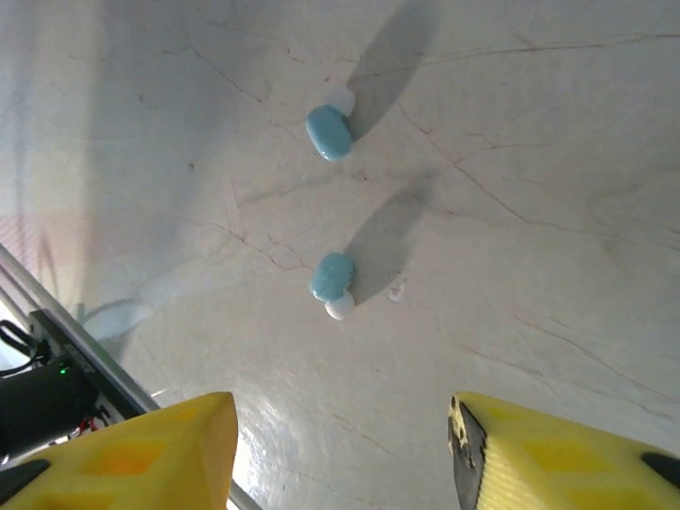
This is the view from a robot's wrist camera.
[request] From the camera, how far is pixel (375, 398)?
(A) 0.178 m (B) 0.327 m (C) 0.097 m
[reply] A
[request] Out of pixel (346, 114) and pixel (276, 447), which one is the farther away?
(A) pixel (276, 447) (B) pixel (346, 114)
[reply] A
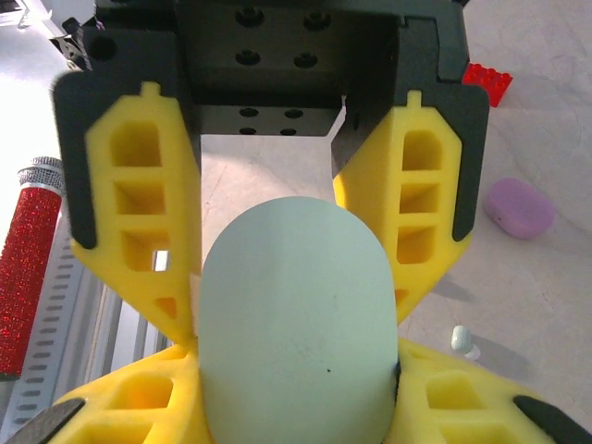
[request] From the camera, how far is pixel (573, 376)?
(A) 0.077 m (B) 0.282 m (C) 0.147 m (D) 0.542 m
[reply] B
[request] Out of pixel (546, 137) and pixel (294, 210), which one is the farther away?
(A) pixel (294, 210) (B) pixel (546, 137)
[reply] B
